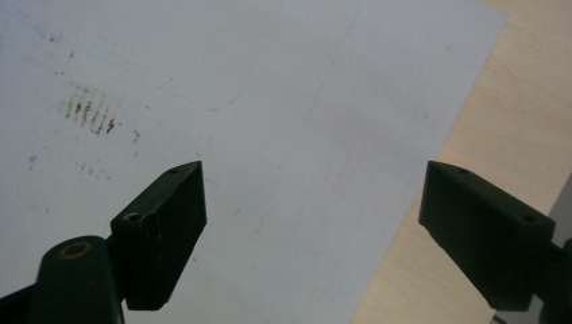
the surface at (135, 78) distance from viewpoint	31.2 centimetres
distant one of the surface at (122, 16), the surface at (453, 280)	the surface at (122, 16)
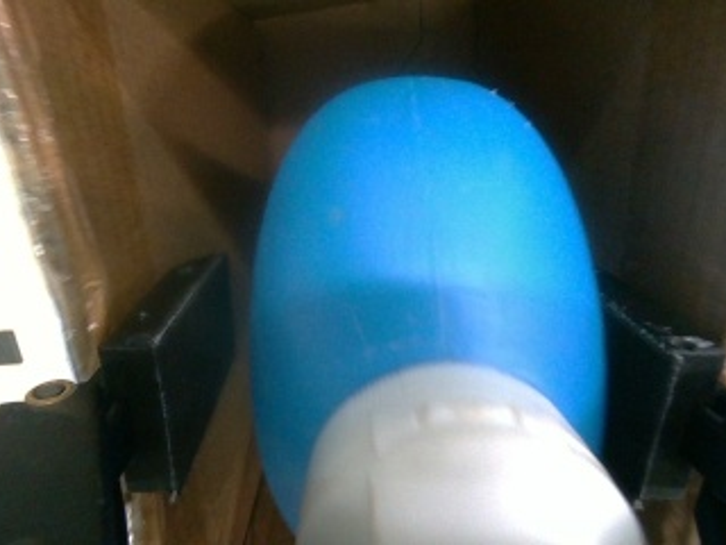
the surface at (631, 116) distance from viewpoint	9.7 centimetres
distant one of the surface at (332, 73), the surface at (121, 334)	the surface at (332, 73)
